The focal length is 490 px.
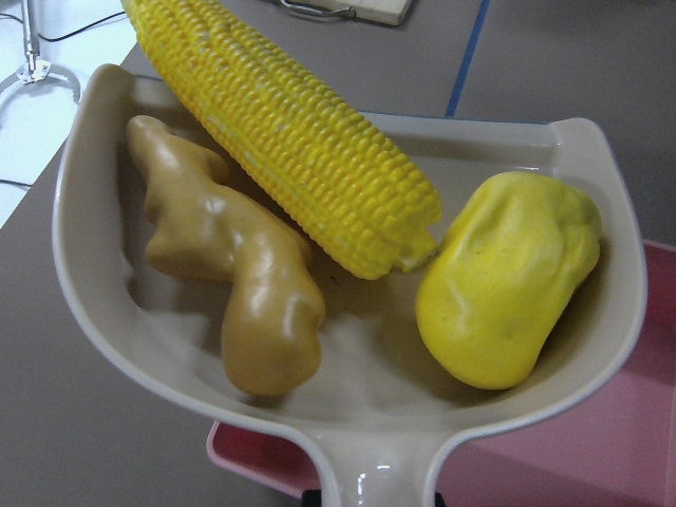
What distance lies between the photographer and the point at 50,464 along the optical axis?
15.74 inches

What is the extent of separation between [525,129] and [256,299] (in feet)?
0.499

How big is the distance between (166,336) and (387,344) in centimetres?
8.7

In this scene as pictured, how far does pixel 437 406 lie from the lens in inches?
7.30

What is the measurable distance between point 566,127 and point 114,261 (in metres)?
0.210

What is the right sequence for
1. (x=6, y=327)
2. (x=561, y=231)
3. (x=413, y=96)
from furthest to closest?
(x=413, y=96) > (x=6, y=327) > (x=561, y=231)

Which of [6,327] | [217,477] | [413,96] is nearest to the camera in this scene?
[217,477]

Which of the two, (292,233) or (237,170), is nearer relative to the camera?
(292,233)

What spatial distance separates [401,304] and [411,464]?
78 millimetres

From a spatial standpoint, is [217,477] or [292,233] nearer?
[292,233]

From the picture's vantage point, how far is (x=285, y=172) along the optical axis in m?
0.180

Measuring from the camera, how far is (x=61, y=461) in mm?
401

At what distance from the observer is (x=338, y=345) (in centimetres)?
19.9

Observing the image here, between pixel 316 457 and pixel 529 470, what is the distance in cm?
29.8

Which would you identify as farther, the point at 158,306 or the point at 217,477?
the point at 217,477

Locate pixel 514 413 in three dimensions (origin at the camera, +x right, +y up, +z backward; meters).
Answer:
(0.058, -0.052, -0.162)

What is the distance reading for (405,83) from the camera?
0.559 metres

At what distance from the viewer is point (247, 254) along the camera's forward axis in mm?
178

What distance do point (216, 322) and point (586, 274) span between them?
5.62 inches

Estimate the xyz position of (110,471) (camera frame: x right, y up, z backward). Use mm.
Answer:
(-184, -174, -395)

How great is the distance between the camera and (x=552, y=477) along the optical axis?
1.213ft

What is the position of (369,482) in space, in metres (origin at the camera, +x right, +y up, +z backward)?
(0.008, -0.061, -0.133)

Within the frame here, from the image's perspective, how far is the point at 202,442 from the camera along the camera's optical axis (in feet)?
1.316
